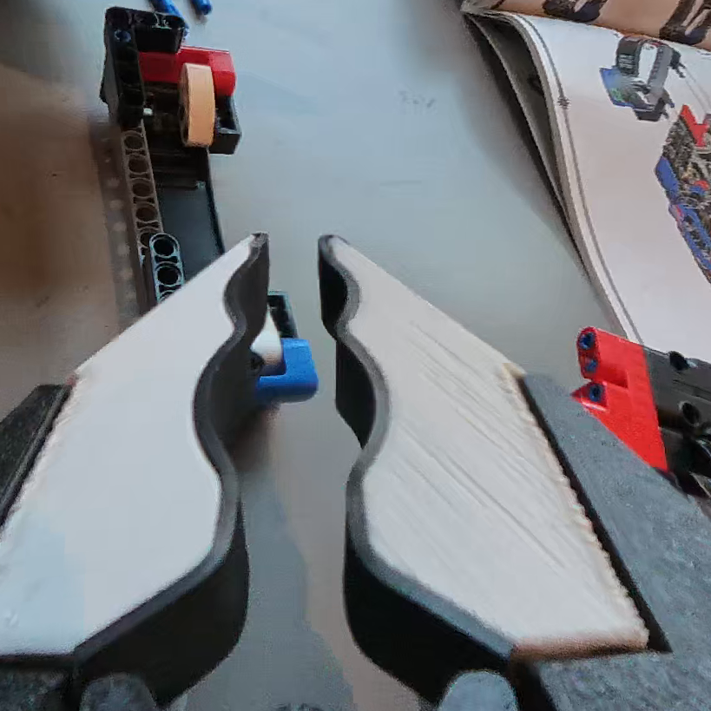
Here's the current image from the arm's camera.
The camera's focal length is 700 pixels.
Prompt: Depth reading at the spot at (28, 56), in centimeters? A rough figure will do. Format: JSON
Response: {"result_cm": 21}

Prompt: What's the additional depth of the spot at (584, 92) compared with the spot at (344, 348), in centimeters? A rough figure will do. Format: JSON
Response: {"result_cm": 20}

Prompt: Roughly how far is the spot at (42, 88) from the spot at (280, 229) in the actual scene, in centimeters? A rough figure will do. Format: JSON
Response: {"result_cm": 9}

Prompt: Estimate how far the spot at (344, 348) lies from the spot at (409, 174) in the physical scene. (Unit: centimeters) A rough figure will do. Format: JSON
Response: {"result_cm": 18}

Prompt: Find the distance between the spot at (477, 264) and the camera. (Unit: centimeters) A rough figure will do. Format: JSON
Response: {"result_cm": 26}

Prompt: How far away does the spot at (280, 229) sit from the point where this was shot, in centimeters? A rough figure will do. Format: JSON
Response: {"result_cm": 22}

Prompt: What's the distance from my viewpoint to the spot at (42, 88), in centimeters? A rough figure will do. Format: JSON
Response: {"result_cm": 21}

